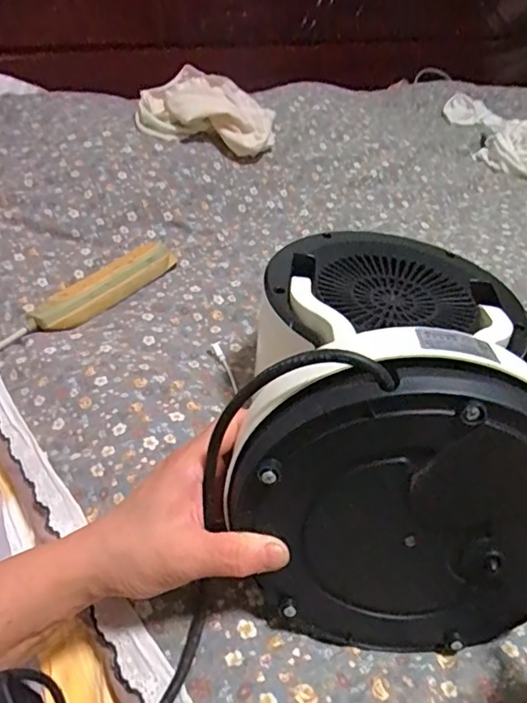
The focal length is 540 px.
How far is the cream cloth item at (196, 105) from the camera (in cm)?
80.8
